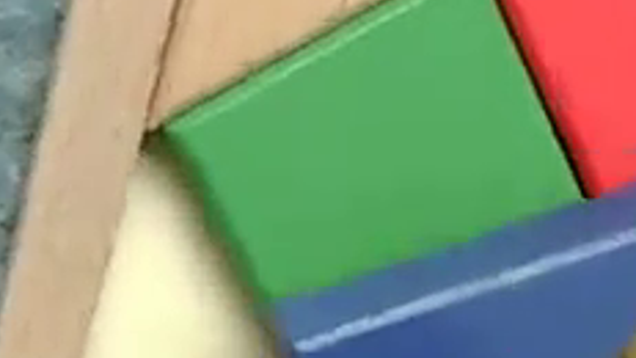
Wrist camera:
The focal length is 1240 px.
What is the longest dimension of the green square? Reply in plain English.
Measured along its longest side, the green square is about 3.6 centimetres.

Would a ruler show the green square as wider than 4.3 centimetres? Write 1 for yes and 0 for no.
0

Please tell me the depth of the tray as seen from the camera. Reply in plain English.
The tray has a depth from the camera of 12.9 centimetres.

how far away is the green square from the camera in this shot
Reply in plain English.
The green square appears at a camera distance of 12.7 centimetres.

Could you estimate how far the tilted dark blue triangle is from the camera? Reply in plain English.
Looking through the camera, the tilted dark blue triangle is about 12.8 centimetres away.

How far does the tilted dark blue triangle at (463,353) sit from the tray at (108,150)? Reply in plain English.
The distance from the tray to the tilted dark blue triangle is 4.2 centimetres.

